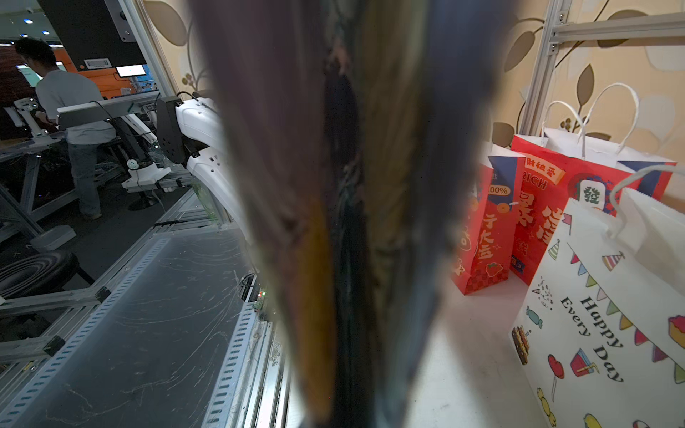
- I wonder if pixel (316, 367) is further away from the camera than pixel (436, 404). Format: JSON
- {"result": false}
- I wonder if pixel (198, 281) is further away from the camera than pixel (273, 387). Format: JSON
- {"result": true}
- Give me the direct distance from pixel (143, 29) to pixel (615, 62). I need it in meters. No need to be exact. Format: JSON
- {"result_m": 1.08}
